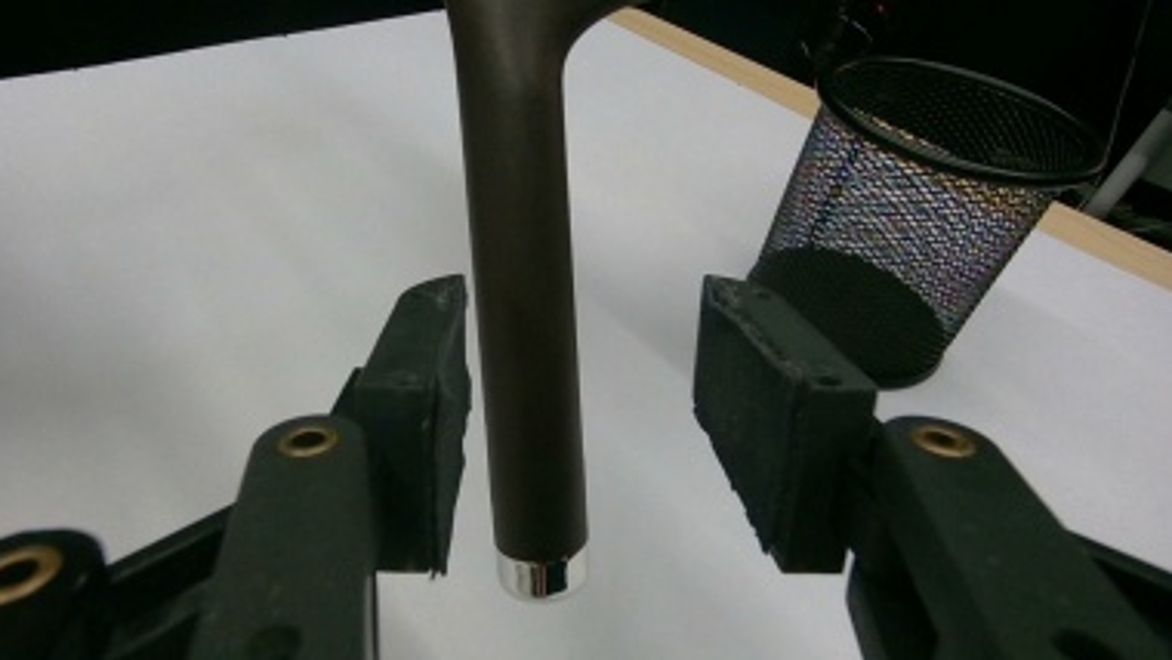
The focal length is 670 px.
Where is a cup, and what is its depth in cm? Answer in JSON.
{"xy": [942, 158], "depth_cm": 19.6}
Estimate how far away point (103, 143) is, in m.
0.332
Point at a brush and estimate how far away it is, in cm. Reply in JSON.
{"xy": [516, 7], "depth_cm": 8.6}
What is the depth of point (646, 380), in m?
0.249
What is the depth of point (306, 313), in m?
0.258
